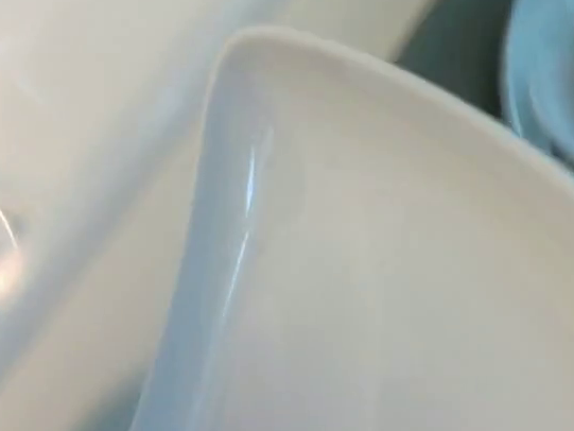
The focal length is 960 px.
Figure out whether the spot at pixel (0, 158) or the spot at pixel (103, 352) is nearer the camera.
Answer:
The spot at pixel (103, 352)
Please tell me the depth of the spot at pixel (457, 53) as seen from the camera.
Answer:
40.2 cm
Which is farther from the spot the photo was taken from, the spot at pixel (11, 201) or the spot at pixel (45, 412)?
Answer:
The spot at pixel (11, 201)
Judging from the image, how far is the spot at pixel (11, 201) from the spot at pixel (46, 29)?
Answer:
11.7 cm
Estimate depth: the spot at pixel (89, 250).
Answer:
37.1 cm
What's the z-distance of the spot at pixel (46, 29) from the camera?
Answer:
61.0 cm
